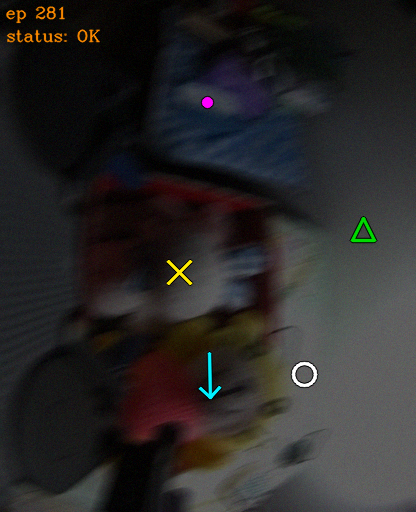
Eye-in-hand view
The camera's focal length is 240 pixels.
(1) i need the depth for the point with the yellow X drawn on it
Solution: Roughly 6.5 inches.
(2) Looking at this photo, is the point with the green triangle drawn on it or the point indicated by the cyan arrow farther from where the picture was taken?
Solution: The point with the green triangle drawn on it is more distant.
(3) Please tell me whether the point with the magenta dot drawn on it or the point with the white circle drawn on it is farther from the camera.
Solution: The point with the white circle drawn on it lies farther out.
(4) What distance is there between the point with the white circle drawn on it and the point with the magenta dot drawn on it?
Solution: It's about 25.6 inches.
